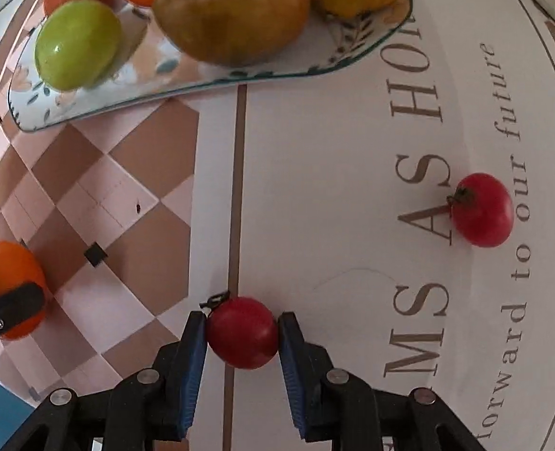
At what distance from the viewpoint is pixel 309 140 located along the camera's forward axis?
132 millimetres

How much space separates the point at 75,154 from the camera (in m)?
0.150

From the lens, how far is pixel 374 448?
0.046m

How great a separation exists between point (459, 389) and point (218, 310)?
0.127m

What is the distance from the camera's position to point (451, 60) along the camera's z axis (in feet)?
0.411

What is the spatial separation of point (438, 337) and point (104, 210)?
18.5cm

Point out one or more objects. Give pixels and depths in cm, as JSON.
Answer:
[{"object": "orange", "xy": [4, 277], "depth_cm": 10.2}, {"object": "small red tomato", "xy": [241, 331], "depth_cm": 10.1}, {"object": "white lettered panel", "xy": [338, 170], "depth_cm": 12.9}]

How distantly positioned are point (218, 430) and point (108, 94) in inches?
7.77

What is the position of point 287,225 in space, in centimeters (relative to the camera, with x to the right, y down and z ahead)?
(0.5, 0.0, 13.0)

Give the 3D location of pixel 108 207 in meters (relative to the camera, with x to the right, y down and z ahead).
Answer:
(-0.092, -0.011, 0.143)

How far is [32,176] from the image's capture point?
0.156 meters

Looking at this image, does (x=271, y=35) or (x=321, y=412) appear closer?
(x=321, y=412)

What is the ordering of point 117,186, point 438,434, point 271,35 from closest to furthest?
point 438,434 < point 271,35 < point 117,186

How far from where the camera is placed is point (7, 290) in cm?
9.4

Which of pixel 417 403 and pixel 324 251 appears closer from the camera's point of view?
pixel 417 403

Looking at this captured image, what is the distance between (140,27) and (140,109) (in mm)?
65

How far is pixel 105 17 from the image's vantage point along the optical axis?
0.365ft

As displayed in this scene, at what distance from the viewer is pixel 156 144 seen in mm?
142
